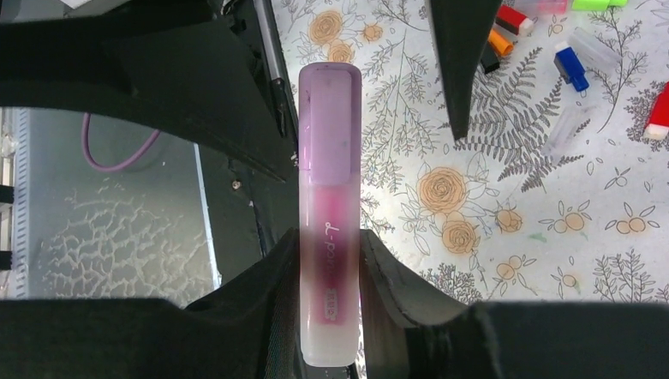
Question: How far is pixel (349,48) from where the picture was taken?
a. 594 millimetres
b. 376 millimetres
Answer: b

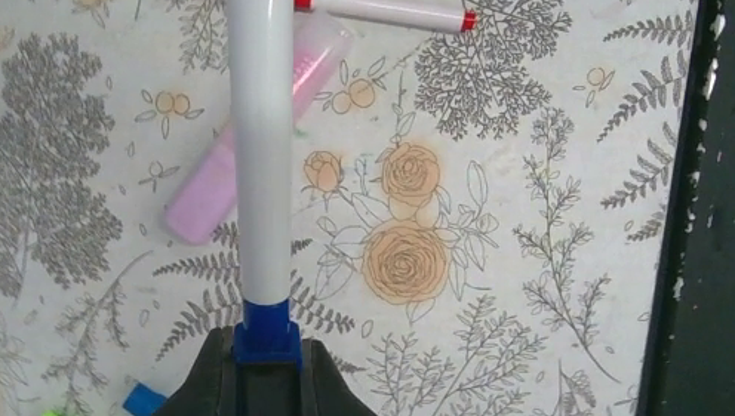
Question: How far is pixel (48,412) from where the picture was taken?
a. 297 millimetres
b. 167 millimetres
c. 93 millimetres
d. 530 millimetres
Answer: a

